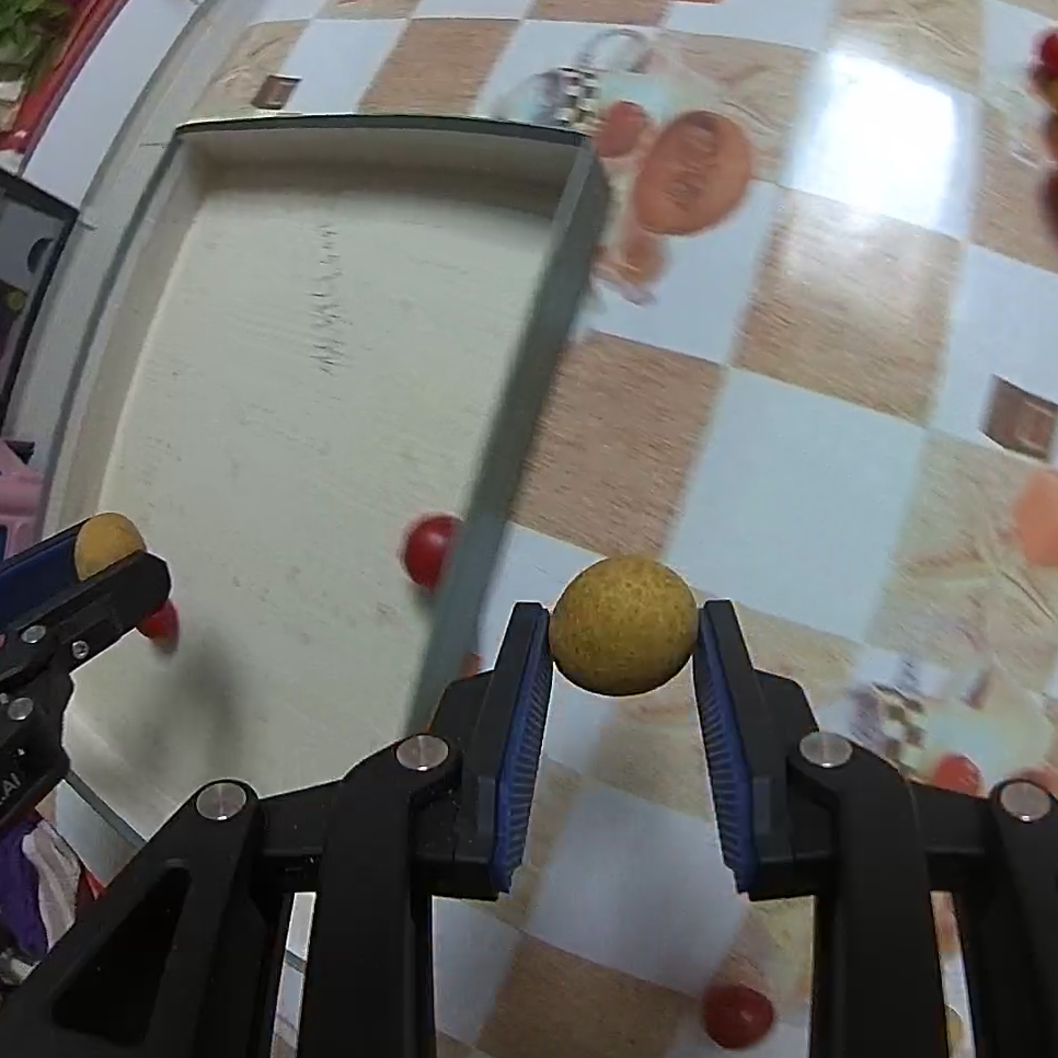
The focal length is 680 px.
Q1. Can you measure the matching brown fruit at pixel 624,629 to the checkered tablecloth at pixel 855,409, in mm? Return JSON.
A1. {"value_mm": 115}

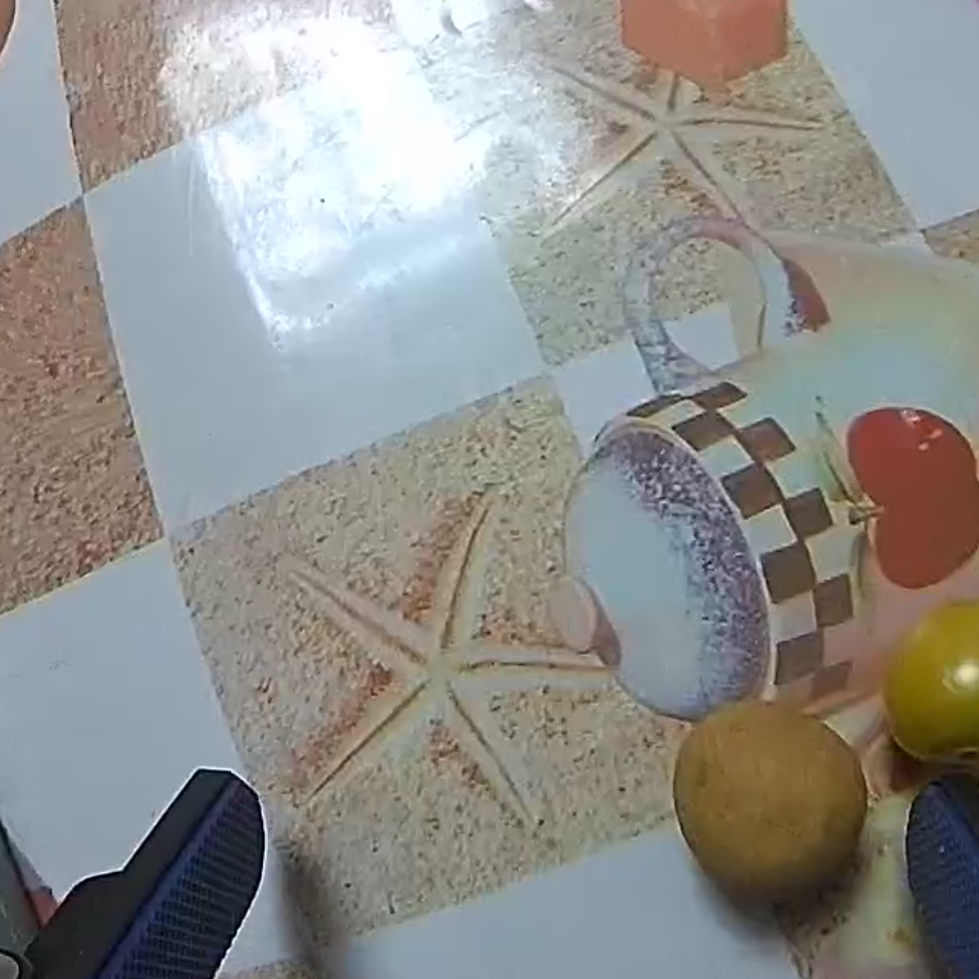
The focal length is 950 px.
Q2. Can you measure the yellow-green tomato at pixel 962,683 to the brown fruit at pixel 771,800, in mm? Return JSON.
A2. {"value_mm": 29}

